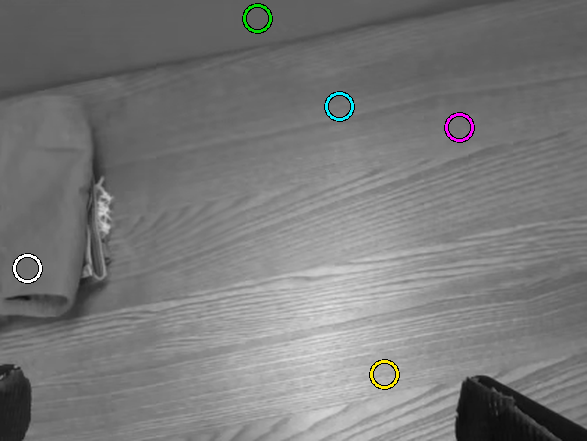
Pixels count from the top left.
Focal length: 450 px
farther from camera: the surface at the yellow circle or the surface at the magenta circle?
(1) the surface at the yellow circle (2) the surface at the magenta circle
2
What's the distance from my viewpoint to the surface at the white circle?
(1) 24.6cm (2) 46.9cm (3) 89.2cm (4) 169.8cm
2
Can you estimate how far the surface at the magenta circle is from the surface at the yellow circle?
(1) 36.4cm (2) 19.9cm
1
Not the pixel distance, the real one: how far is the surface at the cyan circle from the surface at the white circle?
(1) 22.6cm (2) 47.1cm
2
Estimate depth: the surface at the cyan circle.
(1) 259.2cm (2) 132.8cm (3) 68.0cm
3
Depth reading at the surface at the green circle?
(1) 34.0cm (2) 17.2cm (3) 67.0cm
3
